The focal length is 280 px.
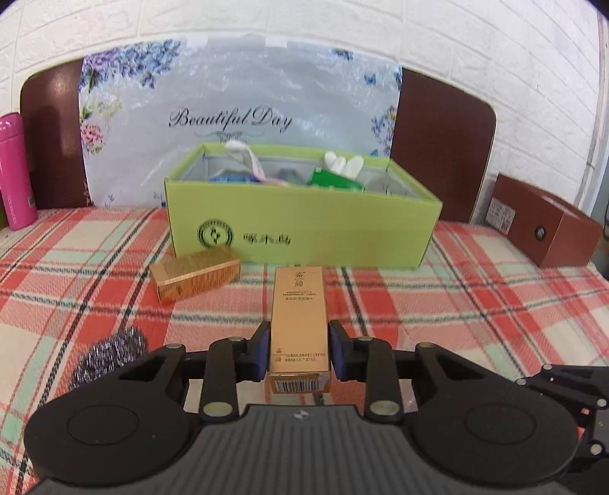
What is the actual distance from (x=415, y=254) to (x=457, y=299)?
7.3 cm

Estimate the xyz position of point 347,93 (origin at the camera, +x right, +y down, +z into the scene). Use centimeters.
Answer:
(6.7, -23.2, 35.0)

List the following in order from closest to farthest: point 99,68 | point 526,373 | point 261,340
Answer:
point 261,340 < point 526,373 < point 99,68

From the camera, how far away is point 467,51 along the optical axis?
331 millimetres

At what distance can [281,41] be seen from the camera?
302 mm

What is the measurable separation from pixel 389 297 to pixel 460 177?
316 millimetres

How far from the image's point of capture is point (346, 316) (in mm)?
247

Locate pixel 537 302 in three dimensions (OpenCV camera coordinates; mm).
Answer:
(336, 64, 292)

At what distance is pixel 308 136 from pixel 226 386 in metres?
0.373

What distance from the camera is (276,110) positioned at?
35.2cm

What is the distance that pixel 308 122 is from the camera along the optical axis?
1.205 feet

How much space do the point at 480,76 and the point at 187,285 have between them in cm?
56.9

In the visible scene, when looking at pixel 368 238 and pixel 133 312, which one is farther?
pixel 368 238

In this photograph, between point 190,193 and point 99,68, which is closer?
point 190,193

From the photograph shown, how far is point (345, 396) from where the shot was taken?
0.579ft

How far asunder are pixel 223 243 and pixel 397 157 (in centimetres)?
30.5

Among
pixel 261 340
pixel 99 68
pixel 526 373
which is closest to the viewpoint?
pixel 261 340

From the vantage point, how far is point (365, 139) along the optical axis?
38.9 centimetres

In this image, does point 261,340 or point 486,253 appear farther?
point 486,253

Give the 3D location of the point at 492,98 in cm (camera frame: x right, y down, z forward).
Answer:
(36.5, -30.3, 38.0)

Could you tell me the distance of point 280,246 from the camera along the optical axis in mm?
286

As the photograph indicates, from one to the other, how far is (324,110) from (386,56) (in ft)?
0.477

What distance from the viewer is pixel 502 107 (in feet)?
1.282
